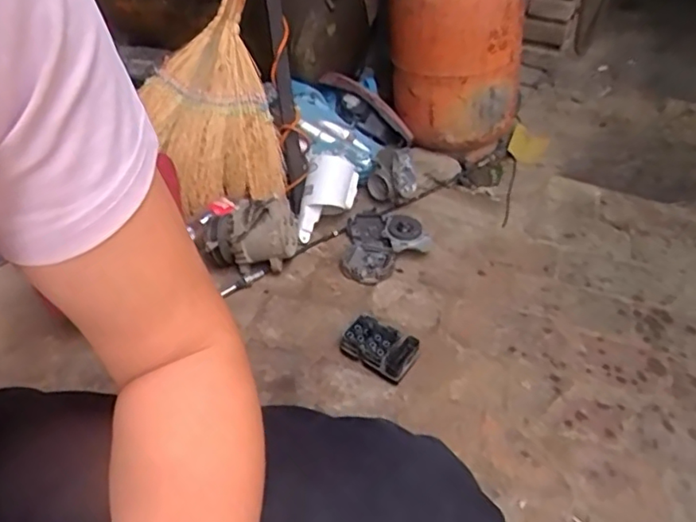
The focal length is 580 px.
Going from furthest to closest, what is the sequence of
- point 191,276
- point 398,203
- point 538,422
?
1. point 398,203
2. point 538,422
3. point 191,276

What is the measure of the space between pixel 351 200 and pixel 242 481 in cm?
103.0

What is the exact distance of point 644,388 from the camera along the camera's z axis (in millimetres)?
980

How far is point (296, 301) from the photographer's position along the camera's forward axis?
1.126 metres

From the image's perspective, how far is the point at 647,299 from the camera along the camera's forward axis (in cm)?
113.8

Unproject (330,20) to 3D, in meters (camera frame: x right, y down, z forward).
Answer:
(-0.043, -0.594, 1.408)

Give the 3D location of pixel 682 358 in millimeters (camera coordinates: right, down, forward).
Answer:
(579, 169, 1022)

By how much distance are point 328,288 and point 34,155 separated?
93.1cm

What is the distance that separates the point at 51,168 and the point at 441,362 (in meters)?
0.863

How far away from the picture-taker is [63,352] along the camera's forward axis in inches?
40.89

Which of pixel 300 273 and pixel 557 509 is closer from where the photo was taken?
pixel 557 509

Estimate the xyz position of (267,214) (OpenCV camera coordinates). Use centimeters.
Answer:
(-15.7, -9.0, 112.7)

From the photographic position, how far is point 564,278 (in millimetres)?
1203

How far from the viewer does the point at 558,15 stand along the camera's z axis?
5.237 ft

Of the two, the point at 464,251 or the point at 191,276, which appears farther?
the point at 464,251

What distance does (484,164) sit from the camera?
148.4cm

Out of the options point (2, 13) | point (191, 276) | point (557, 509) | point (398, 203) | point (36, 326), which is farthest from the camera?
point (398, 203)

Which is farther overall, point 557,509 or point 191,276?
point 557,509

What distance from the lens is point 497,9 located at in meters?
1.286

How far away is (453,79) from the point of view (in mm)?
1344

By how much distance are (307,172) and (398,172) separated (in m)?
0.206

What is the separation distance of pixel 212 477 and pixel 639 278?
1127 millimetres

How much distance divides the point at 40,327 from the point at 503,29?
1.145 meters
